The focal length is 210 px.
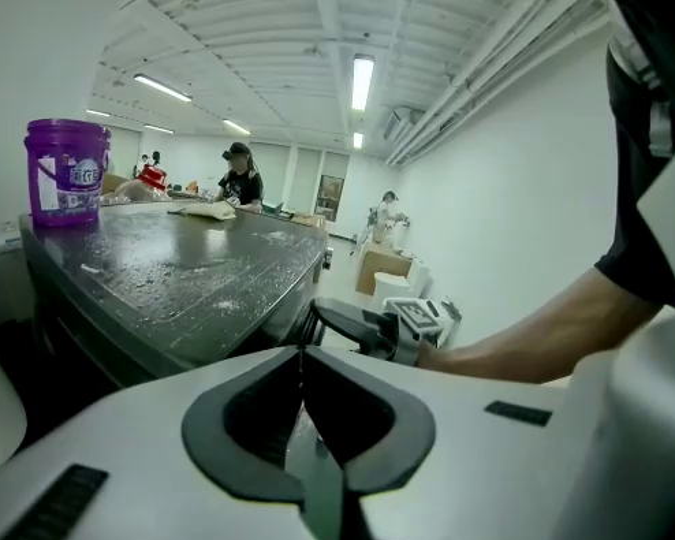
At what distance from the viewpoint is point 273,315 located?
7.18 inches

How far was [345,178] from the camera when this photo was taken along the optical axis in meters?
4.41

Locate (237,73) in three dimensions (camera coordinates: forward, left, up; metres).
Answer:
(2.046, 1.377, 2.945)

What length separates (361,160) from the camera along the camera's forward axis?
4.33m

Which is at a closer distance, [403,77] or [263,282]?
[263,282]

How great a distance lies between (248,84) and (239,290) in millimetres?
3986

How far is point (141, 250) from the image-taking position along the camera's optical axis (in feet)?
0.62

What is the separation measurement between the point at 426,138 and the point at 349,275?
2722mm

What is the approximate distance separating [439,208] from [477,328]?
1.77 m

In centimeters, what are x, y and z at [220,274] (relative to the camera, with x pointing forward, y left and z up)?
(20.6, 12.8, -0.6)

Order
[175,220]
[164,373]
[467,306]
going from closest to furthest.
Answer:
[164,373], [175,220], [467,306]

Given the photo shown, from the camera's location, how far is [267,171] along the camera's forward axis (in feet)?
13.88

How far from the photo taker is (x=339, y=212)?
4602mm

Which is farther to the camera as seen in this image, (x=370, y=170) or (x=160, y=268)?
(x=370, y=170)

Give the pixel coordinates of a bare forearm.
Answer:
[519, 342]

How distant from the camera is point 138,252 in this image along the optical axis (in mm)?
183

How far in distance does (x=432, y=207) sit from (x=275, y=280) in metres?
3.24

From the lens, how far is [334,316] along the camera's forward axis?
25.0cm
